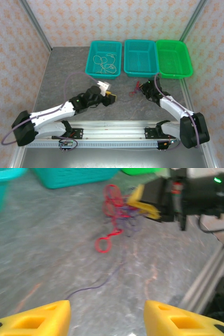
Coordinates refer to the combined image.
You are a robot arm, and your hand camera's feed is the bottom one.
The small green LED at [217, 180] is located 22.5 centimeters from the end effector's fingertips.
